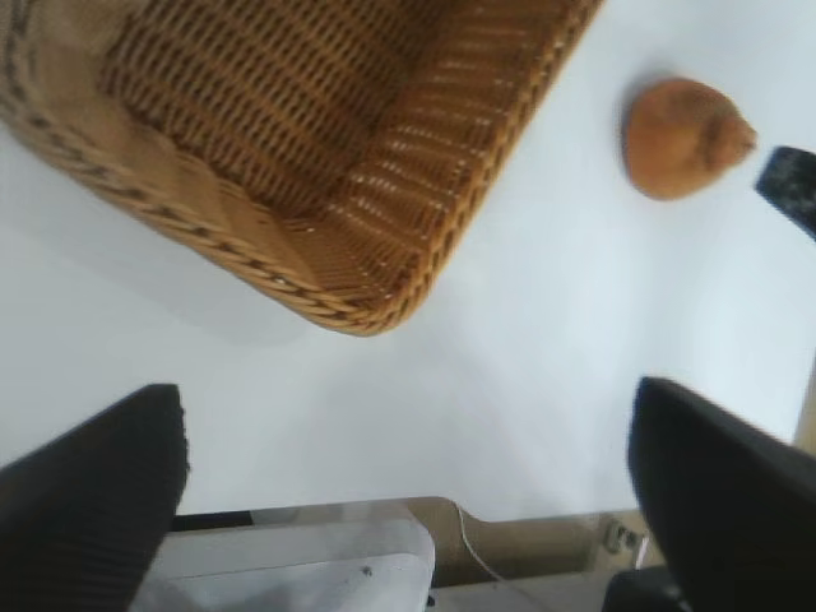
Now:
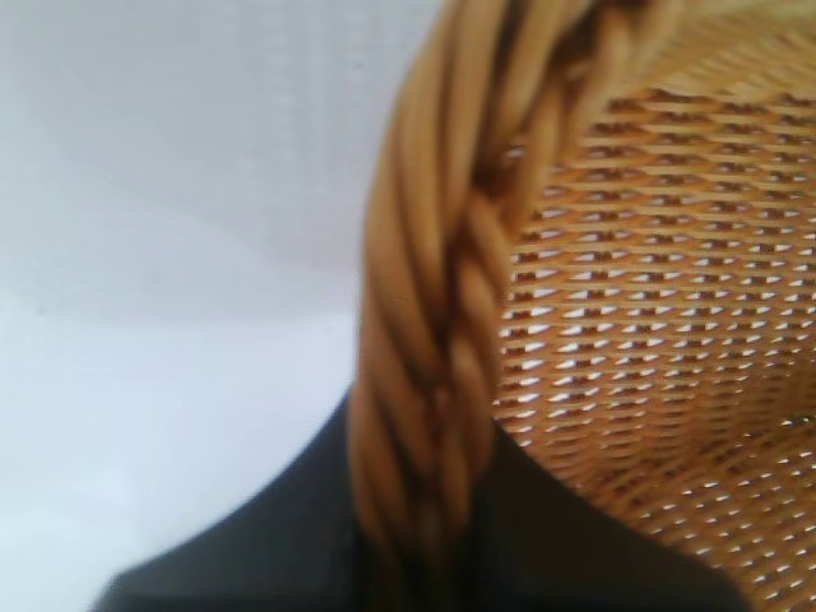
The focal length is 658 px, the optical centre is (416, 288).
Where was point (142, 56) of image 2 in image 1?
out of view
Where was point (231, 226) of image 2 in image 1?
out of view
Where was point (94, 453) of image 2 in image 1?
out of view
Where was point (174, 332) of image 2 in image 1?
out of view
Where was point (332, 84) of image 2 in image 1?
out of view
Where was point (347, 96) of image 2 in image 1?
out of view
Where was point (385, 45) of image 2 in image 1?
out of view
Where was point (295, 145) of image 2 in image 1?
out of view
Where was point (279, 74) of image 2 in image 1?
out of view
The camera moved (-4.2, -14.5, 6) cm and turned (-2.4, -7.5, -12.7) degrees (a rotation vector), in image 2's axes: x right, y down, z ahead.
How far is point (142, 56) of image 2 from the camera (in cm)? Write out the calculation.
Same point in image 1: out of view, so can't triangulate
Depth by eye ≈ 20.2 cm
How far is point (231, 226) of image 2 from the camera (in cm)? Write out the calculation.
Same point in image 1: out of view, so can't triangulate
Depth by eye ≈ 22.8 cm
